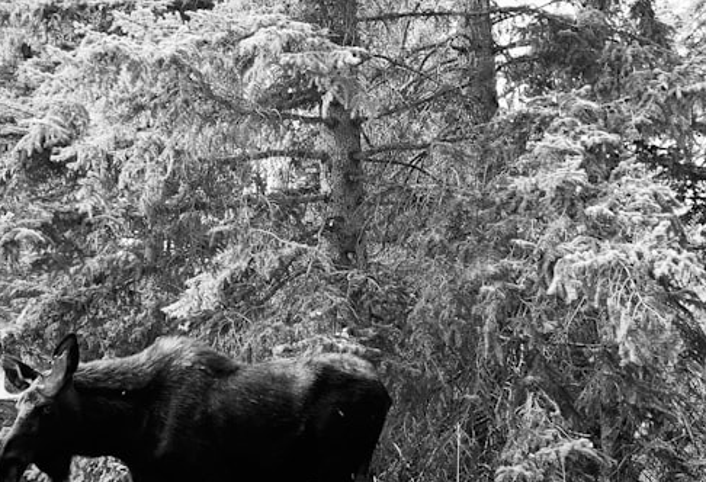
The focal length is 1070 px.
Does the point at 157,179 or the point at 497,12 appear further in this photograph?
the point at 497,12

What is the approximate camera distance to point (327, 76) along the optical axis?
8.56 m

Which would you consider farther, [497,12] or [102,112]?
[497,12]

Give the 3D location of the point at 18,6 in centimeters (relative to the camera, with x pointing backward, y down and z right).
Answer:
(-1169, -256, -365)

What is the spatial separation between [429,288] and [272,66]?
2.38m

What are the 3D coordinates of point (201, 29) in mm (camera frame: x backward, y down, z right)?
(-8260, -1628, -1170)

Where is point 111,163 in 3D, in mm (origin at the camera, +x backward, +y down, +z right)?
(-9159, -665, -2073)

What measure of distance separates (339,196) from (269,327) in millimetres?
1810

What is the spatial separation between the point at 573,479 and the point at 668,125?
312 cm

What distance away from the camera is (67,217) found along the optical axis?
10725 mm

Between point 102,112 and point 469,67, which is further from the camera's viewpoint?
point 469,67

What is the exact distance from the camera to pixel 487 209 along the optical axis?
9326mm

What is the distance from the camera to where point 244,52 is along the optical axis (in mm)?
8282

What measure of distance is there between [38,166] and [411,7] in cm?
492

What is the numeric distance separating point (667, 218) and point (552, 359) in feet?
8.02

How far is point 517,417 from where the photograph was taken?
359 inches

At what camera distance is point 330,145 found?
10.2m

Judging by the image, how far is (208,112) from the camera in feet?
29.2

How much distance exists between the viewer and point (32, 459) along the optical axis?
20.1 feet

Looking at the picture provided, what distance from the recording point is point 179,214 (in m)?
10.00

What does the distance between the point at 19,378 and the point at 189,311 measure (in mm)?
2656
